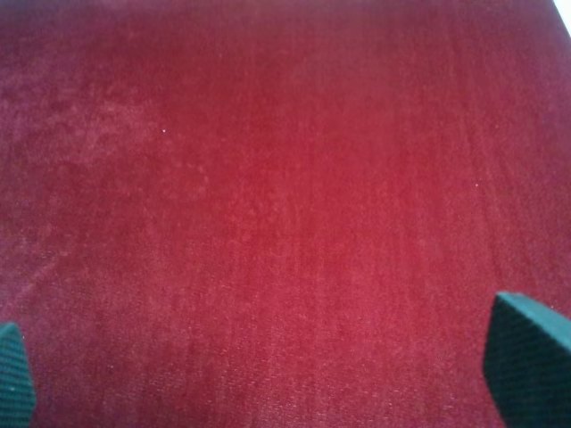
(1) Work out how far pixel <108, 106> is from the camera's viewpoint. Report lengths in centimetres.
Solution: ~51.3 cm
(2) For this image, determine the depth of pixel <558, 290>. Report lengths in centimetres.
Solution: ~41.2 cm
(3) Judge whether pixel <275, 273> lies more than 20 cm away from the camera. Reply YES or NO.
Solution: YES
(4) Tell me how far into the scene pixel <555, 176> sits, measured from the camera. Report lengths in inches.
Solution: ~18.5 in
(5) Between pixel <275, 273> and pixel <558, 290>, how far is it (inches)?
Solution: ~8.3 in
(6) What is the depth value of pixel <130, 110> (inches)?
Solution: ~20.1 in
